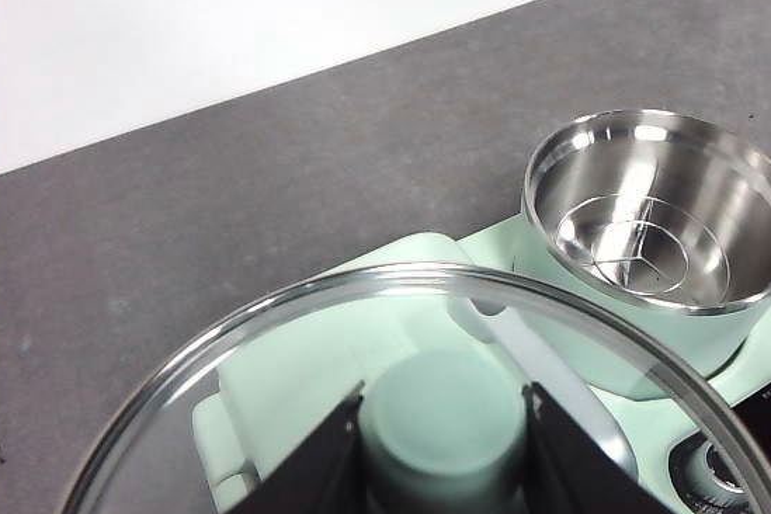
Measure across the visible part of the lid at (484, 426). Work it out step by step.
Real span ≈ 14.8 cm
Endpoints: (110, 426), (742, 426)
Span in pixels = 742 − 110 = 632 px
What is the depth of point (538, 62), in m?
0.686
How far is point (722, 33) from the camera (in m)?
0.722
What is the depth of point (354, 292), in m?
0.170
